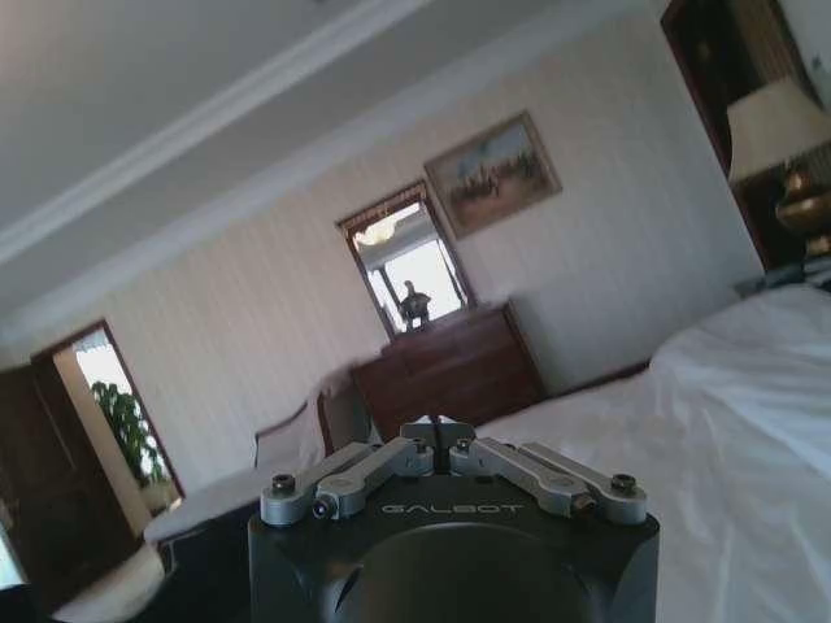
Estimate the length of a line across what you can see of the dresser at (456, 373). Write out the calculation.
True span ≈ 110.7 cm
Edge pixels: (369, 409), (525, 346)
Span in pixels = √((525 - 369)² + (409 - 346)²) = 168 px
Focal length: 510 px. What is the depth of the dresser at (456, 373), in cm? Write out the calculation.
Distance = focal length × true span / span in pixels = 510 × 110.7 / 168 = 336.1 cm
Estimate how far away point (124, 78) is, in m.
2.299
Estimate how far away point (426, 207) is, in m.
3.586
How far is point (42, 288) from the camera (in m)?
4.050
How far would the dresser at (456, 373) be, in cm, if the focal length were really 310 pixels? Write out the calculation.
Distance = focal length × true span / span in pixels = 310 × 110.7 / 168 = 204.3 cm
